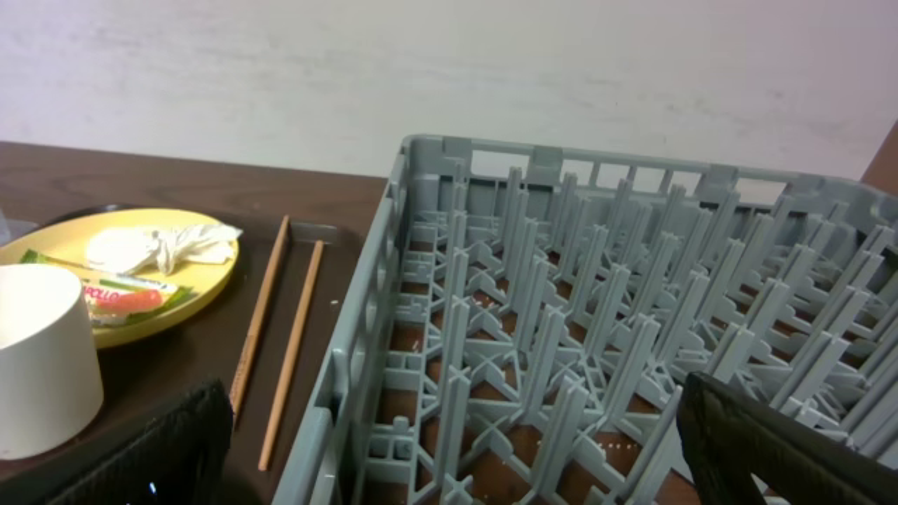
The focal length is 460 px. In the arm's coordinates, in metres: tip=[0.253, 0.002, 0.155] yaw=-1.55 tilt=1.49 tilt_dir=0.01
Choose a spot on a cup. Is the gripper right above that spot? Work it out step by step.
Cup: at (51, 386)
Going straight down, the gripper lands: below the image
Gap right in the image ≈ -0.193 m
Gap up in the image ≈ 0.100 m
Image right, in the arm's axes = (cos(yaw), sin(yaw)) = (cos(-1.55), sin(-1.55)) = (0.021, -1.000)
Image up, in the arm's axes = (-sin(yaw), cos(yaw)) = (1.000, 0.021)
Move = gap right × image right + gap up × image up = -0.193 × (0.021, -1.000) + 0.100 × (1.000, 0.021) = (0.096, 0.195) m
Goal = tip + move = (0.253, 0.002) + (0.096, 0.195) = (0.349, 0.197) m
Distance to move = √(0.096² + 0.195²) = 0.217 m
Lined up (within 0.02 m)? 0.217 ≥ 0.02, so no
